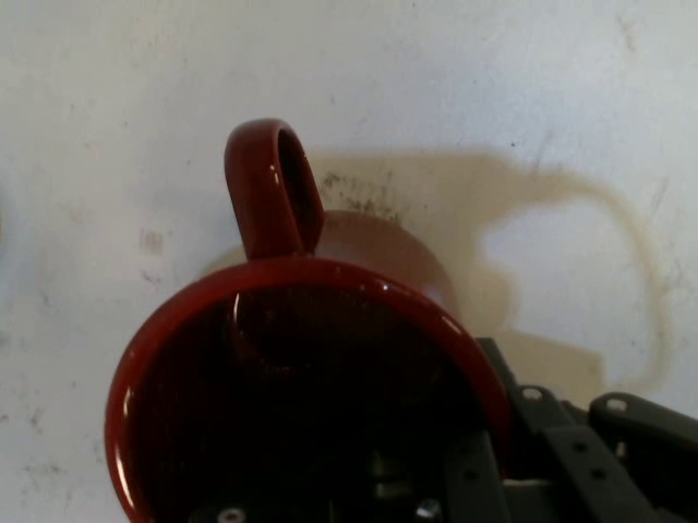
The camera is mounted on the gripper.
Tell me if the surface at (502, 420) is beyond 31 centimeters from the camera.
nope
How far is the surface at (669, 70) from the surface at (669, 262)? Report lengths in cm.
6.3 centimeters
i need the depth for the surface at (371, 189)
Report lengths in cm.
23.1 centimeters
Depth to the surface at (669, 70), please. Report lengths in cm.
21.5 centimeters
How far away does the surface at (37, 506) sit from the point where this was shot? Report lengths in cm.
26.7 centimeters
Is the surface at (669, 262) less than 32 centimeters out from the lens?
yep
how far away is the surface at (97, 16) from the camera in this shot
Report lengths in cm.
23.2 centimeters
